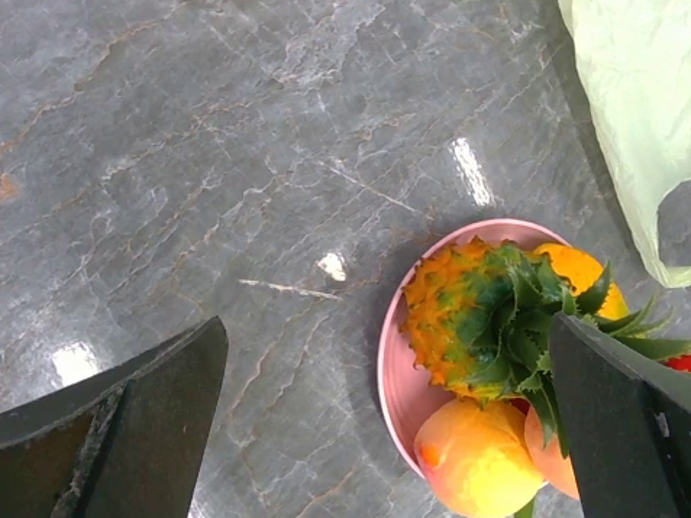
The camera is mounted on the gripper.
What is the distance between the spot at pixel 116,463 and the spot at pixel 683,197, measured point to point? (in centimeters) 54 cm.
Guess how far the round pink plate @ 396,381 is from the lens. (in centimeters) 38 cm.
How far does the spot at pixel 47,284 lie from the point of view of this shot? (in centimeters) 32 cm.
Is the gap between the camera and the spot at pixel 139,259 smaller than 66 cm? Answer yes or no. Yes.
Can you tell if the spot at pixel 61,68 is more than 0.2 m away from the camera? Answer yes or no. Yes.
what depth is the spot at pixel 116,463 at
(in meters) 0.09 m.
